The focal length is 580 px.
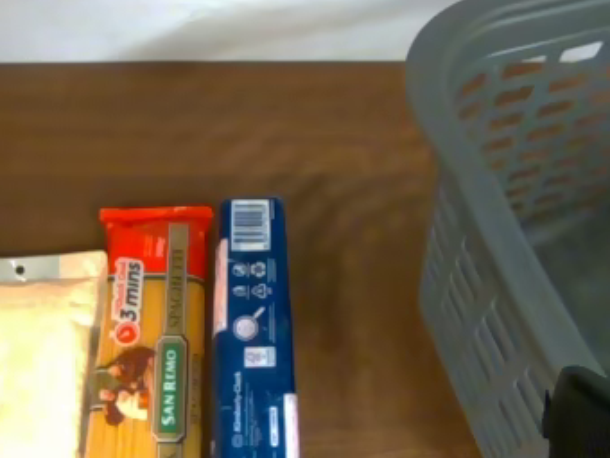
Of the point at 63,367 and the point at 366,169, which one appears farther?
the point at 366,169

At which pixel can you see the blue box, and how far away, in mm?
(253, 358), 419 mm

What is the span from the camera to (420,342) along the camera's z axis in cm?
51.0

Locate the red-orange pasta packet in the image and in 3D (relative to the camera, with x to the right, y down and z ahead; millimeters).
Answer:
(158, 385), at (-113, 119, 447)

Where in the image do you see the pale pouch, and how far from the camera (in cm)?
[13, 385], 45.2 cm

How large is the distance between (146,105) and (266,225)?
23.8 cm

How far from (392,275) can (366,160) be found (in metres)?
0.126

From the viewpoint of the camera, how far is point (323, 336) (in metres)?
0.507

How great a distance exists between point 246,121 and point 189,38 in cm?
11.2

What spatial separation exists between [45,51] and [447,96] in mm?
509

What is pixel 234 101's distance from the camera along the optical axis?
2.029 ft

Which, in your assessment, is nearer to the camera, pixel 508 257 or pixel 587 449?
pixel 587 449

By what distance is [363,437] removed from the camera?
1.545 feet

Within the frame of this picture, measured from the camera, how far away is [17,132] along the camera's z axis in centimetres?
58.3

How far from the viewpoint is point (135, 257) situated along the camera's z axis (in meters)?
0.493

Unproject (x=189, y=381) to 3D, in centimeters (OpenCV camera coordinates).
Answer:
(-9.1, 11.8, 45.6)

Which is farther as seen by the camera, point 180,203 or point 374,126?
point 374,126

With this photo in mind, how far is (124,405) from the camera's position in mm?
438

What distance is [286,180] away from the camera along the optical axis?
0.577m

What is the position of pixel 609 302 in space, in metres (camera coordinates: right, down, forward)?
(0.254, 0.061, 0.509)
